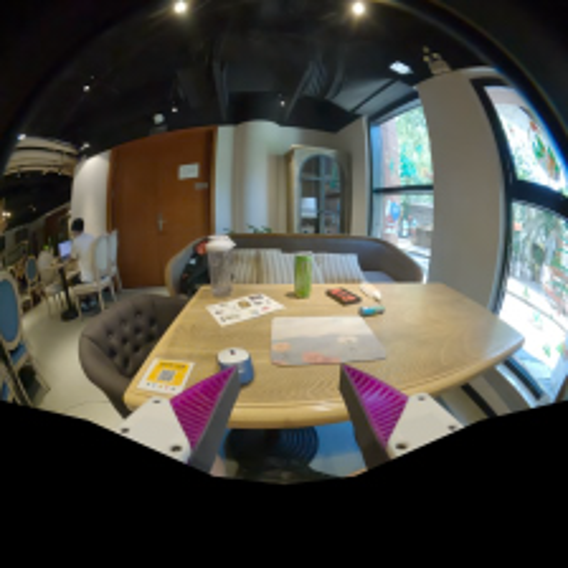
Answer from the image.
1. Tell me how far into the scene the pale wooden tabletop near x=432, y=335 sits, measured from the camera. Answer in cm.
50.3 centimetres
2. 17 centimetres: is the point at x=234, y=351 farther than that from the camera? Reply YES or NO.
YES
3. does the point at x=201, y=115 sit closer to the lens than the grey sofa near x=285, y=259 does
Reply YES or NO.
NO
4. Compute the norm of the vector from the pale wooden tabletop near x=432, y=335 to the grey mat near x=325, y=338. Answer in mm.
310 millimetres
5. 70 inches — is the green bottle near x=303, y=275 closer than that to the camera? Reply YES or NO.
YES
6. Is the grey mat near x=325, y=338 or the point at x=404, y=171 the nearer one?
The grey mat near x=325, y=338
